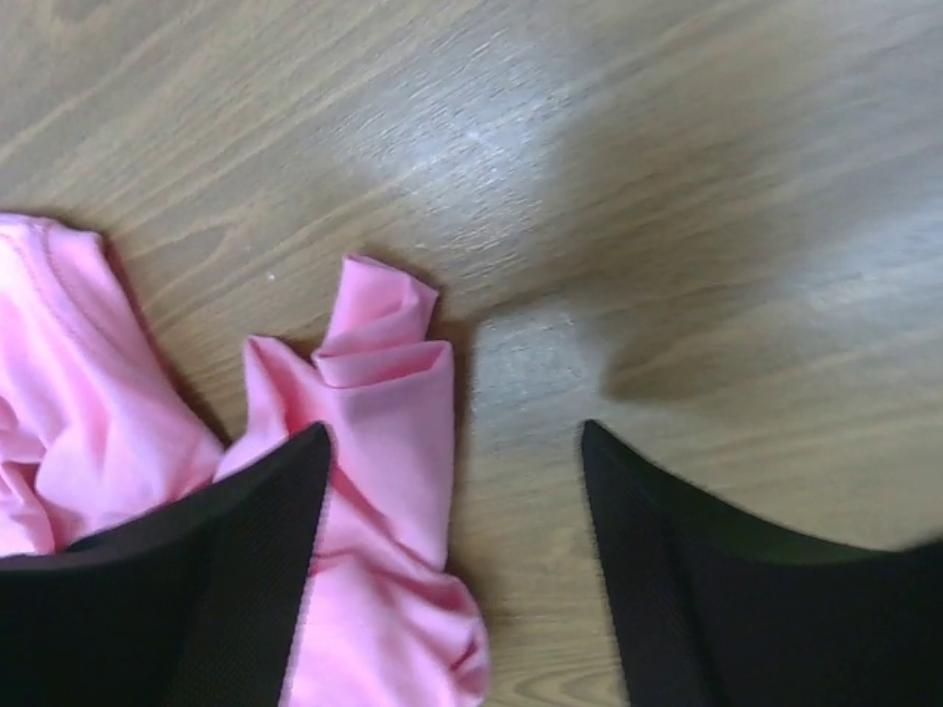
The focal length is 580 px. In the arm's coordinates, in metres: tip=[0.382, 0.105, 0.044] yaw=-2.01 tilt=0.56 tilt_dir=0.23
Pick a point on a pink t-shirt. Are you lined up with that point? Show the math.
Pink t-shirt: at (103, 445)
Spot straight below the gripper: (486, 387)
Offset right in the image ≈ -0.153 m
Offset up in the image ≈ -0.045 m
Image right, in the arm's axes = (cos(yaw), sin(yaw)) = (cos(-2.01), sin(-2.01)) = (-0.425, -0.905)
Image up, in the arm's axes = (-sin(yaw), cos(yaw)) = (0.905, -0.425)
Move = offset right × image right + offset up × image up = -0.153 × (-0.425, -0.905) + (-0.045) × (0.905, -0.425) = (0.024, 0.158) m
Goal = tip + move = (0.382, 0.105) + (0.024, 0.158) = (0.406, 0.263) m
Distance to move = √(0.024² + 0.158²) = 0.160 m
Lined up (within 0.02 m)? 0.160 ≥ 0.02, so no
